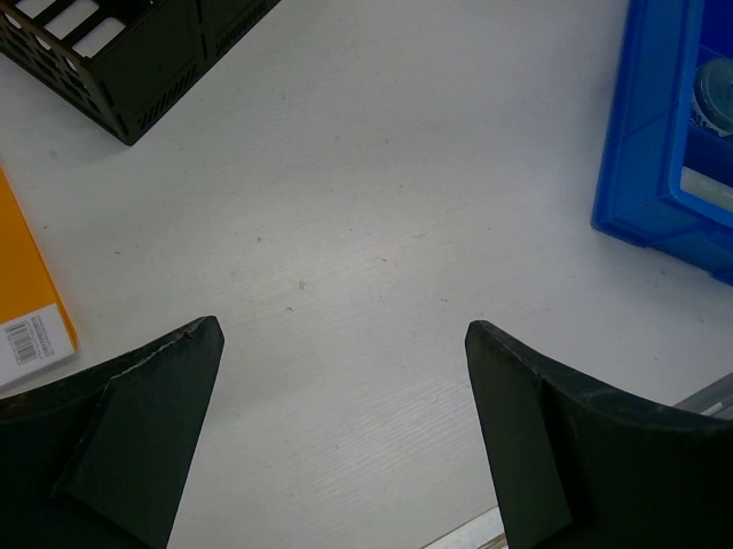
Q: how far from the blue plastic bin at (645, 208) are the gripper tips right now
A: I'd put it at 12.4 inches.
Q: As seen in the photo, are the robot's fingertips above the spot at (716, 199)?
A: No.
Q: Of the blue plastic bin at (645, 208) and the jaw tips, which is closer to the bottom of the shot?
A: The jaw tips are nearer the bottom of the shot than the blue plastic bin at (645, 208).
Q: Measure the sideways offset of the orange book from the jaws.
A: Should be 7.5 inches to the left.
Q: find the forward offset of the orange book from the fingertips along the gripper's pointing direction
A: Still 2.5 inches.
